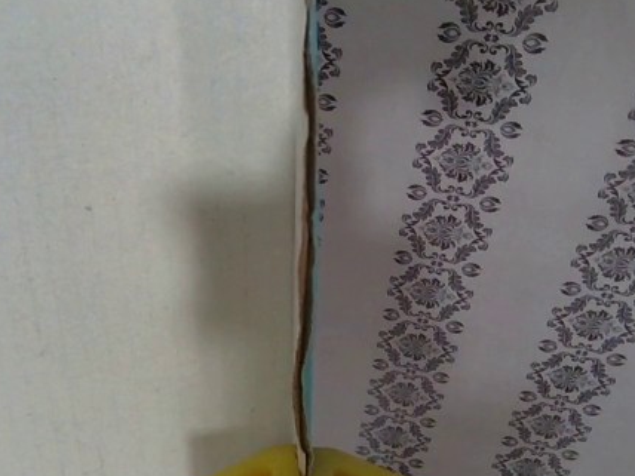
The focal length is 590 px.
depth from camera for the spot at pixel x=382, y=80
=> Estimated at 418 millimeters.
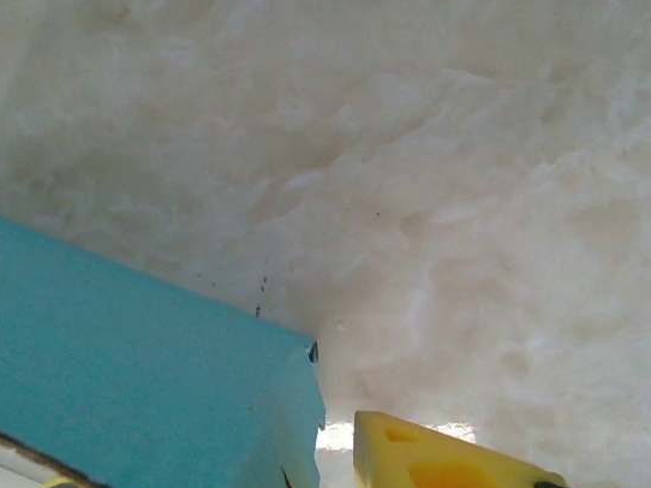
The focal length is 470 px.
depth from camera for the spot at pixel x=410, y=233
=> Estimated at 216 millimeters.
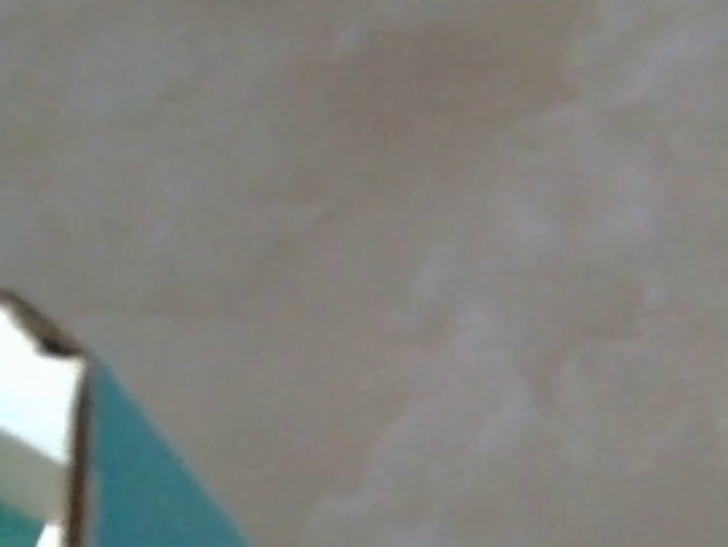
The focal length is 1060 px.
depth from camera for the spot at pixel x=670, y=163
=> Estimated at 174 millimeters.
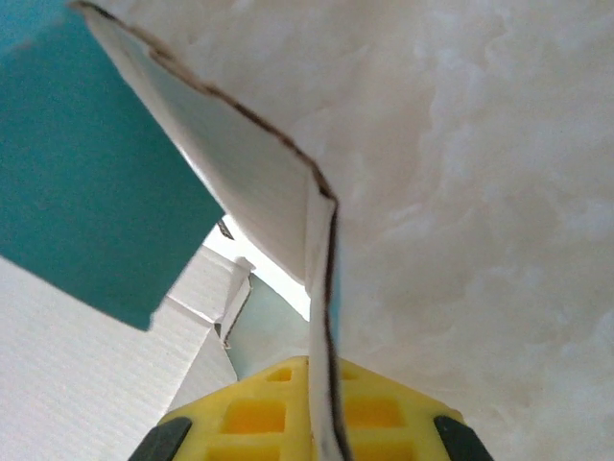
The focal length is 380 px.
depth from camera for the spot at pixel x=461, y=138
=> Estimated at 150 millimeters.
